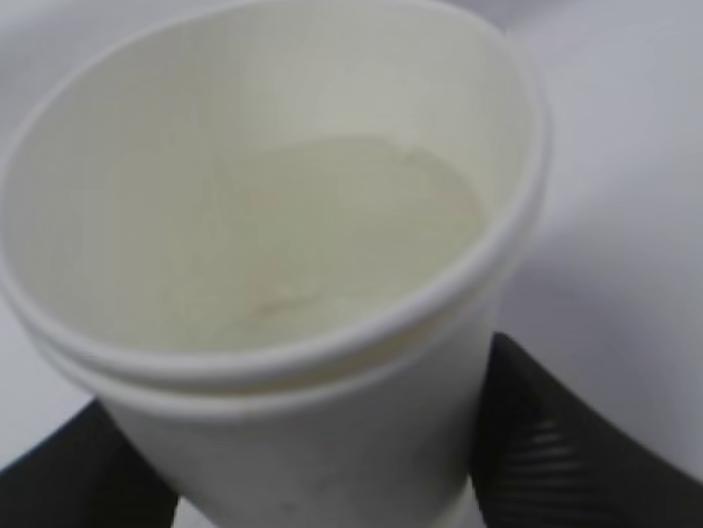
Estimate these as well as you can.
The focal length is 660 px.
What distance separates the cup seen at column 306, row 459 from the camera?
Somewhere near 7.6cm.
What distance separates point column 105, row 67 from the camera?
Somewhere near 9.9cm.
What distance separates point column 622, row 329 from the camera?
Somewhere near 17.6cm.
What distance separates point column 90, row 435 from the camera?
Somewhere near 8.4cm.
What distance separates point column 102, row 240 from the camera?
Somewhere near 10.2cm.
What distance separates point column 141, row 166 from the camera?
Somewhere near 10.8cm.
